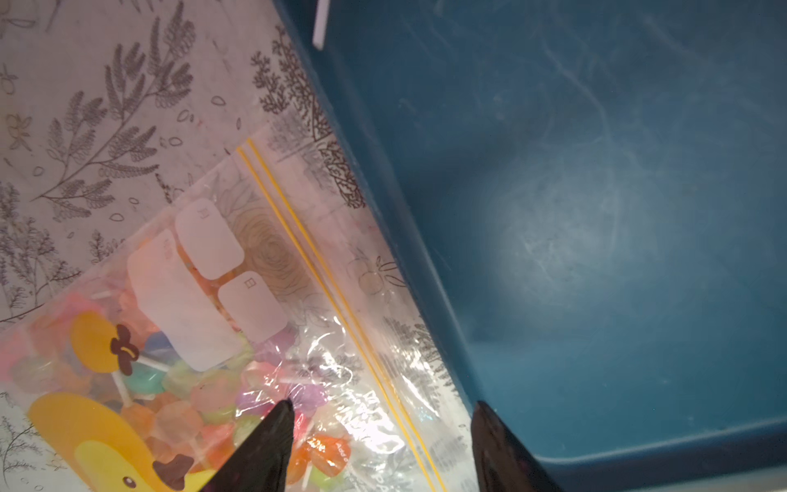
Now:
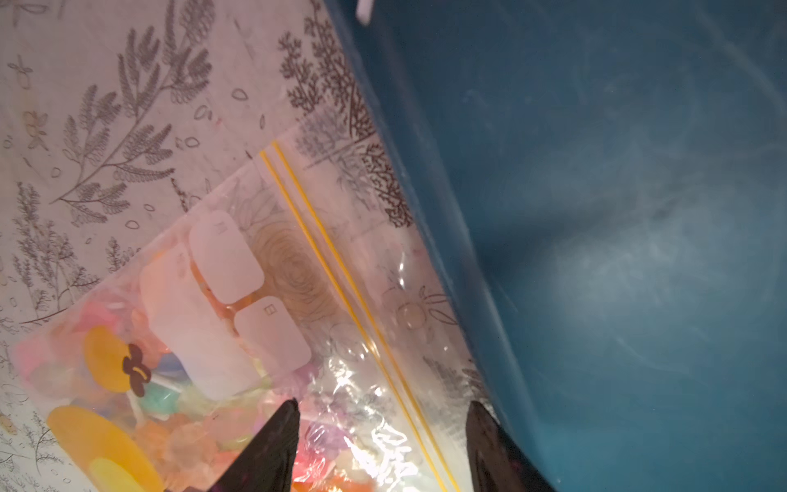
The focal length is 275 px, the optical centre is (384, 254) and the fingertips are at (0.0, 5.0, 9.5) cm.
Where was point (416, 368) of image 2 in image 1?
[377, 327]
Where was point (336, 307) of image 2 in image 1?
[308, 280]
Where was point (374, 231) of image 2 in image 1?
[336, 213]
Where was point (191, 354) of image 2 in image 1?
[178, 329]
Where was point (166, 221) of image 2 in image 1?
[151, 212]
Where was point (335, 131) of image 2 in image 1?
[300, 131]
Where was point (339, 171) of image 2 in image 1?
[305, 163]
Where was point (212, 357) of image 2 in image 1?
[197, 331]
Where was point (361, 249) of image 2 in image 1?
[326, 227]
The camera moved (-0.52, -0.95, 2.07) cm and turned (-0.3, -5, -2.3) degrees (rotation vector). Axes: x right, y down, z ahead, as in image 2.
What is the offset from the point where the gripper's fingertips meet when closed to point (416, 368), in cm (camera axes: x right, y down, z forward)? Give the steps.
In image 1: (377, 327)
Lens distortion: small
With the camera's turn undone = (377, 327) rotated by (0.3, 5, 2.3) degrees = (398, 326)
Shift in y = 326 − 368 = -42 px
Pixels from centre = 326 − 254 = 72 px
Depth = (focal length × move down − pixels from centre × move ahead) ÷ shift = (275 × (-0.95) − 72 × 2.07) ÷ (-42) = (-261.25 − 149.04) ÷ (-42) = -410.29 ÷ (-42) = 9.8 cm
Right of the camera ≈ 1.2 cm
Down from the camera ≈ 3.8 cm
Offset = (right, down, depth) − fingertips = (1.2, 3.8, 9.8) − (0.0, 5.0, 9.5) = (1.2, -1.2, 0.3) cm
Between the fingers? maybe
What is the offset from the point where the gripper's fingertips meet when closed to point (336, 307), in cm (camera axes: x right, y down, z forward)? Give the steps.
In image 1: (308, 280)
Lens distortion: small
With the camera's turn undone = (308, 280) rotated by (0.3, 5, 2.3) degrees = (332, 276)
Shift in y = 276 − 307 = -31 px
Pixels from centre = 276 − 254 = 22 px
Depth = (focal length × move down − pixels from centre × move ahead) ÷ shift = (275 × (-0.95) − 22 × 2.07) ÷ (-31) = (-261.25 − 45.54) ÷ (-31) = -306.79 ÷ (-31) = 9.9 cm
Right of the camera = (x − centre x) × depth ÷ focal length = (336 − 384) × 9.9 ÷ 275 = -1.7 cm
Down from the camera = (y − centre y) × depth ÷ focal length = (307 − 254) × 9.9 ÷ 275 = 1.9 cm
Offset = (right, down, depth) − fingertips = (-1.7, 1.9, 9.9) − (0.0, 5.0, 9.5) = (-1.7, -3.1, 0.4) cm
Between the fingers? no
